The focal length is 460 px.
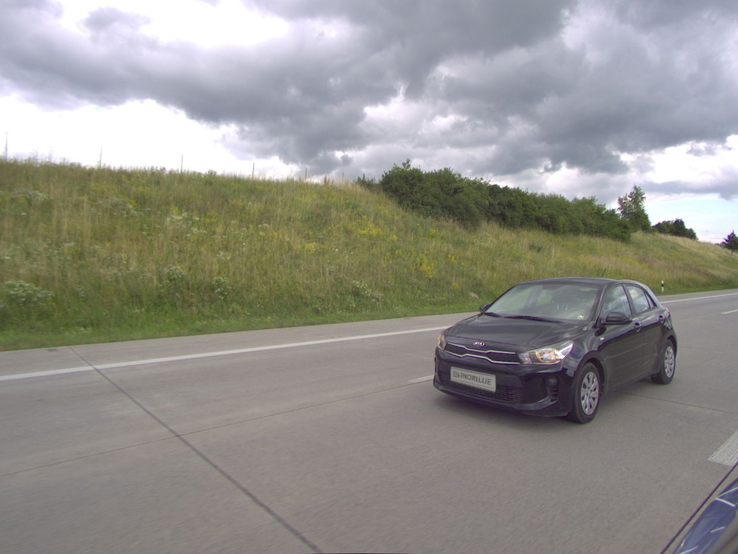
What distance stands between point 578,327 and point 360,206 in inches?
1102

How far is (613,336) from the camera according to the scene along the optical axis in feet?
17.0

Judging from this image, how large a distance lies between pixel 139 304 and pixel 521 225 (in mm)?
42349

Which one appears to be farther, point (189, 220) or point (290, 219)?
point (290, 219)

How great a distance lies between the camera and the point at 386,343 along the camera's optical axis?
9582 millimetres

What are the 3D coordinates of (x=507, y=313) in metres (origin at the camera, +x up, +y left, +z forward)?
(-0.44, -1.74, 5.82)

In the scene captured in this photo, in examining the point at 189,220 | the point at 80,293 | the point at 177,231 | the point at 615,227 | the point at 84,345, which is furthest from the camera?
the point at 615,227

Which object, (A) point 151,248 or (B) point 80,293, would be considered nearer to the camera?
(B) point 80,293

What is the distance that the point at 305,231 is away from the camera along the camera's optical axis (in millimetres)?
25065

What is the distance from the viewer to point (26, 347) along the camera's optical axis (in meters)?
8.88

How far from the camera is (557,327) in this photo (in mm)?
4956

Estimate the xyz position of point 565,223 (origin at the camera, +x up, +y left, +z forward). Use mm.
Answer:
(5993, -22733, 53410)

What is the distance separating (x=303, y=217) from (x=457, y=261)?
982cm

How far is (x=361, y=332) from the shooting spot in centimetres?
1145

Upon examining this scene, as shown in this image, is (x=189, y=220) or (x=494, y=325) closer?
(x=494, y=325)

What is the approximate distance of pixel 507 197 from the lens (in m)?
46.6

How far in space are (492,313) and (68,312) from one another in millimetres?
11800

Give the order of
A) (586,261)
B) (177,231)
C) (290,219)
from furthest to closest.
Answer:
(586,261) > (290,219) > (177,231)

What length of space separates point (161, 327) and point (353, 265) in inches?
485

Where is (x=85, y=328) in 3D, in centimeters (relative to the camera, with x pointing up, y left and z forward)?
(-132, 759, 1217)

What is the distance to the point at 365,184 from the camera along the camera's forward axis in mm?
39947

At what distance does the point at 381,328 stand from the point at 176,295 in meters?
7.06

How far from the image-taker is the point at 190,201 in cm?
2324
